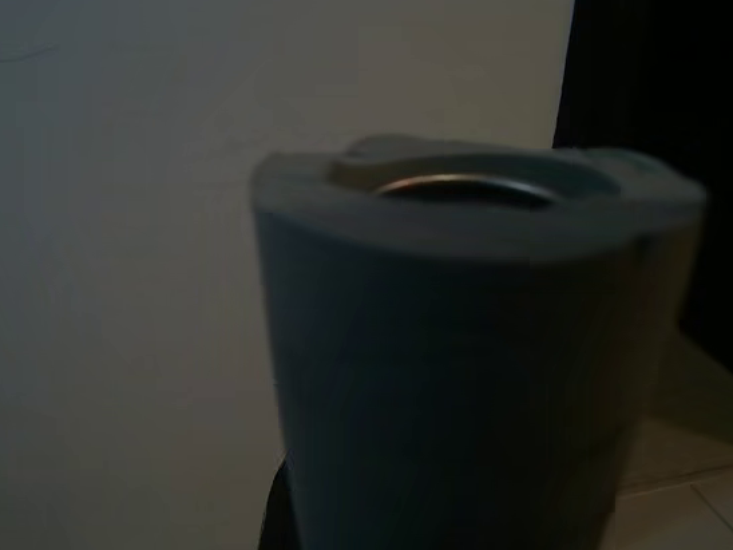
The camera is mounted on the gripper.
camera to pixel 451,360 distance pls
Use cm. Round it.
approx. 8 cm
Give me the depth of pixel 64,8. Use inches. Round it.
approx. 12 in
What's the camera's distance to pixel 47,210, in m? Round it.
approx. 0.36 m
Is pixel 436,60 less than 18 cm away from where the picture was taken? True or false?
false
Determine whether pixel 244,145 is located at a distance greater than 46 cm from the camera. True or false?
false
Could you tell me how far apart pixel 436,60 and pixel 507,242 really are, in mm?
approx. 280 mm
